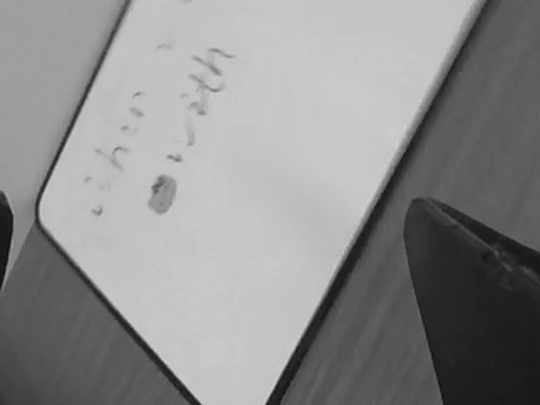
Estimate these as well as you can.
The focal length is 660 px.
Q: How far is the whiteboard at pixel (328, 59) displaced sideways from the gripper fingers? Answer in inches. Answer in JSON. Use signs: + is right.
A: {"right_in": 2.6}
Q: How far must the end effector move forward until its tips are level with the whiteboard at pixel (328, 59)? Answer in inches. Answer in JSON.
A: {"result_in": 8.1}
